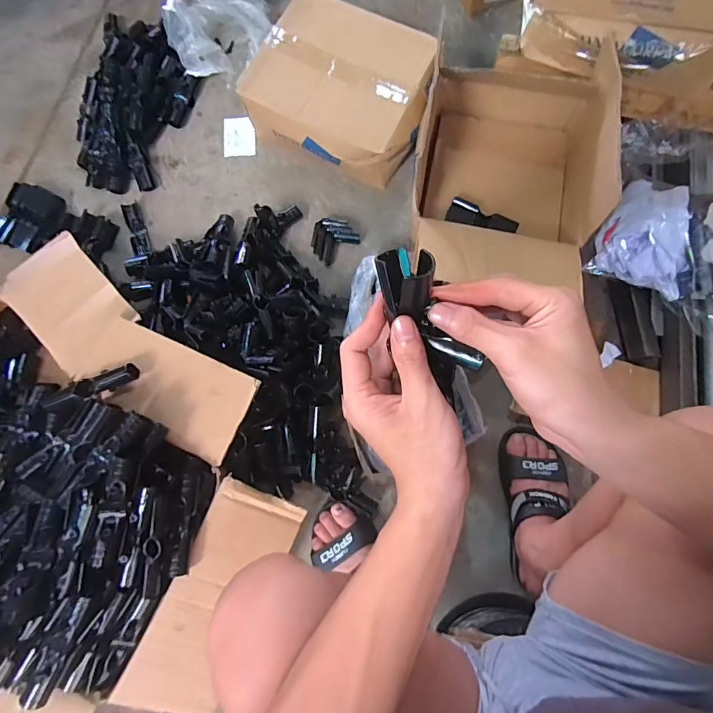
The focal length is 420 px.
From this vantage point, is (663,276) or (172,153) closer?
(663,276)

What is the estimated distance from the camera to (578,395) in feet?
0.809

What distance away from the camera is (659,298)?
72.7 centimetres

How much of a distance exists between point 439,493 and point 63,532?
19.67 inches

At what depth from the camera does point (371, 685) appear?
0.267 meters

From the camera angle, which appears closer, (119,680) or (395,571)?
(395,571)

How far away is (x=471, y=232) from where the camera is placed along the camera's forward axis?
2.191 ft

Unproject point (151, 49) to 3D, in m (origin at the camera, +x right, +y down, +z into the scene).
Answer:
(-0.433, -0.654, 0.888)

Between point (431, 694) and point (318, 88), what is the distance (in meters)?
0.917

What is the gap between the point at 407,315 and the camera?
284 millimetres

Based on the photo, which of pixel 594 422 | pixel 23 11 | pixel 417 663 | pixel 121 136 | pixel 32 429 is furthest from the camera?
pixel 23 11

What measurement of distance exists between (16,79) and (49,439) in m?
0.892

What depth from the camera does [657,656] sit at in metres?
0.394

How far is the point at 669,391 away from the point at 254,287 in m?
0.748

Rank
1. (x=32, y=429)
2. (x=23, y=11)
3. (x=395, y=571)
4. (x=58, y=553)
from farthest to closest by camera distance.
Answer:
1. (x=23, y=11)
2. (x=32, y=429)
3. (x=58, y=553)
4. (x=395, y=571)

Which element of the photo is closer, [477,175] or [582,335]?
[582,335]

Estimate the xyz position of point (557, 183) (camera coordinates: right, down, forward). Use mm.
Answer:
(392, -338, 779)

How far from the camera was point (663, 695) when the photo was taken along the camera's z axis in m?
0.393

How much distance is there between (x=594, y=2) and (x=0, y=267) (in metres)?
1.159

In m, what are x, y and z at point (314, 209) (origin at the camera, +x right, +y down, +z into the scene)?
(-0.083, -0.304, 0.856)

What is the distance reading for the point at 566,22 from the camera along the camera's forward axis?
1.986ft

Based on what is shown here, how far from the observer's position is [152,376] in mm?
667

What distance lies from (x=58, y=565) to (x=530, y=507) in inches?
25.14
